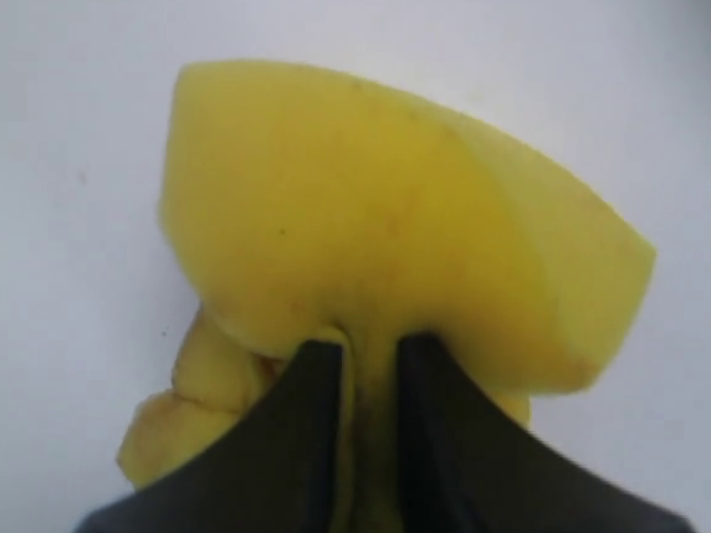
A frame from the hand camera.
| the surface at [35, 267] distance from viewpoint | 20 cm. |
| the surface at [47, 3] distance from lens | 17 cm. |
| Euclidean the surface at [296, 227]–the surface at [47, 3] | 11 cm. |
| the surface at [296, 227] depth value | 12 cm. |
| d(the surface at [88, 298], the surface at [349, 362]) | 12 cm. |
